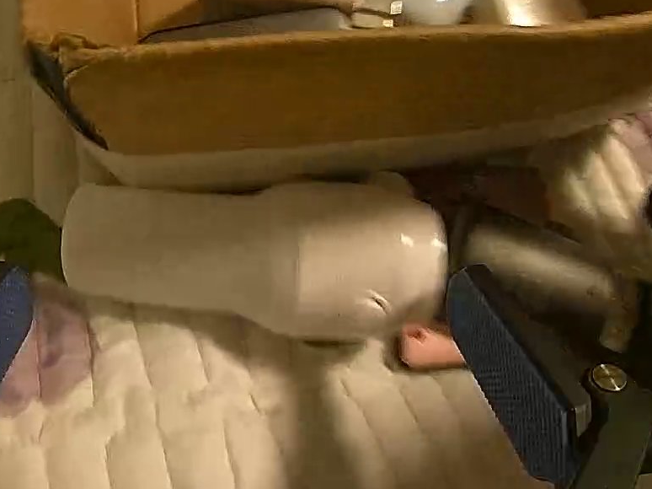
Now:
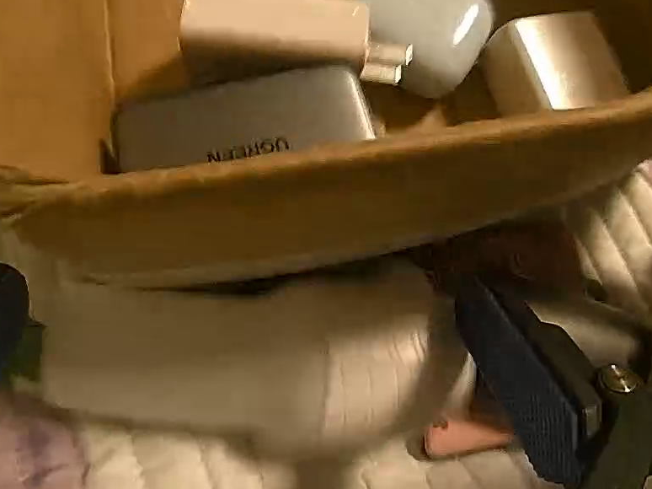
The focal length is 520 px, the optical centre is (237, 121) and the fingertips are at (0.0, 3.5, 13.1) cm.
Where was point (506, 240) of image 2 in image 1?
[481, 177]
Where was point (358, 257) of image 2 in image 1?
[347, 167]
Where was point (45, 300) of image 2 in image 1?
[65, 198]
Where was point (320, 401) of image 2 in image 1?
[305, 293]
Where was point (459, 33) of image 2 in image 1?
out of view
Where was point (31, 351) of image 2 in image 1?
[51, 249]
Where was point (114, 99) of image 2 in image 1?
[137, 35]
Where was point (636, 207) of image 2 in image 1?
[608, 166]
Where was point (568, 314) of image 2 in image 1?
[536, 246]
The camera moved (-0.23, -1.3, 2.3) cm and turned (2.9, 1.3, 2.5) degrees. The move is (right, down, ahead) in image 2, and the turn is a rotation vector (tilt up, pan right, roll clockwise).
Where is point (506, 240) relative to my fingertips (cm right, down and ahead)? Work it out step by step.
Match in image 1: (481, 177)
Lens distortion: too large to triangulate
Depth ≈ 14.5 cm
Right of the camera ≈ 8.5 cm
Down from the camera ≈ 3.8 cm
From the fingertips = (right, down, depth) − fingertips = (8.5, 3.8, 14.5) − (0.0, 3.5, 13.1) = (8.5, 0.3, 1.4) cm
Is that point where the fingertips would close? no
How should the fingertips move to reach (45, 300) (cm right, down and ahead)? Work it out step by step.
Match in image 1: (65, 198)
Lens distortion: too large to triangulate
Depth ≈ 13.3 cm
Right of the camera ≈ -5.4 cm
Down from the camera ≈ 5.0 cm
From the fingertips = (right, down, depth) − fingertips = (-5.4, 5.0, 13.3) − (0.0, 3.5, 13.1) = (-5.4, 1.5, 0.2) cm
Is that point where the fingertips would close? no
